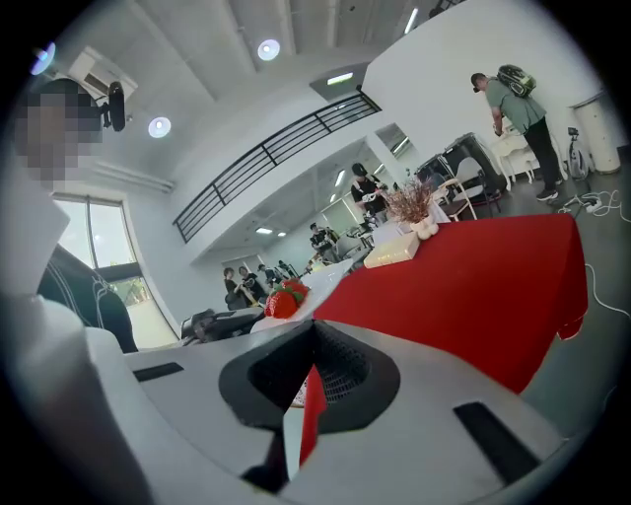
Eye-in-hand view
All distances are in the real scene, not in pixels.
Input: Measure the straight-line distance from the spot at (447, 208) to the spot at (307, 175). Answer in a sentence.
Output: Going straight from the spot at (447, 208) to the spot at (307, 175) covers 9.5 ft.
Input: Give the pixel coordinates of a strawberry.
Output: (285, 300)
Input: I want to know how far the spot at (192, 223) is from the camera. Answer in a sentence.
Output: In camera coordinates, the spot at (192, 223) has a depth of 10.2 ft.
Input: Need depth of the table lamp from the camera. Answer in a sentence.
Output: The camera can't see the table lamp from here.
